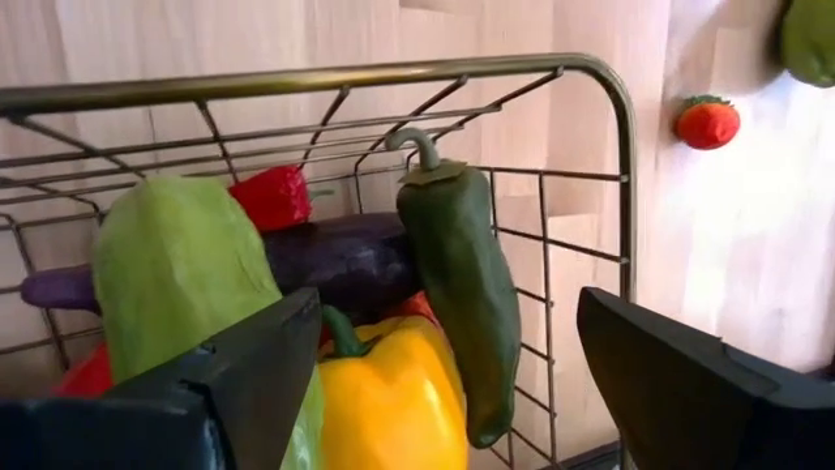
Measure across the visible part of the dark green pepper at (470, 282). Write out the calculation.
Real size: about 12.6 cm
Edge pixels: (423, 132), (512, 415)
Size in the image = sqrt((512 - 423)^2 + (415 - 132)^2) = 297 px
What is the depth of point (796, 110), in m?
0.35
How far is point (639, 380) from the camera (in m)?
0.09
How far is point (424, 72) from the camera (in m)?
0.10
